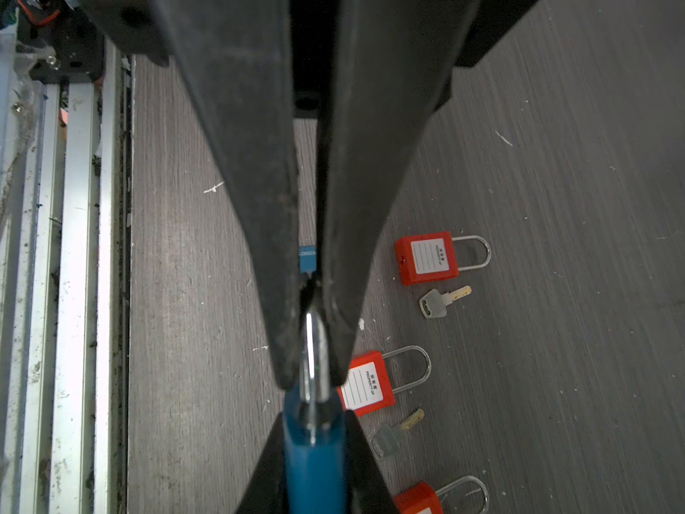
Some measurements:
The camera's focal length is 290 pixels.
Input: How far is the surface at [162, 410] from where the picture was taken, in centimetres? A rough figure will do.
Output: It's 21 centimetres away.
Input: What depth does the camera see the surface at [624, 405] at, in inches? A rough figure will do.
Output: Roughly 11 inches from the viewpoint.
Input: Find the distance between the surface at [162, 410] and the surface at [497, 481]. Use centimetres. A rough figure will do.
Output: My estimate is 28 centimetres.
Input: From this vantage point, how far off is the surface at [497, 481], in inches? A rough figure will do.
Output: It's roughly 10 inches from the lens.
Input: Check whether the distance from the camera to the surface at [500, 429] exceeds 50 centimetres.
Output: Nope.
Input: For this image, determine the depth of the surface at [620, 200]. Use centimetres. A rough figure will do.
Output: That's 33 centimetres.
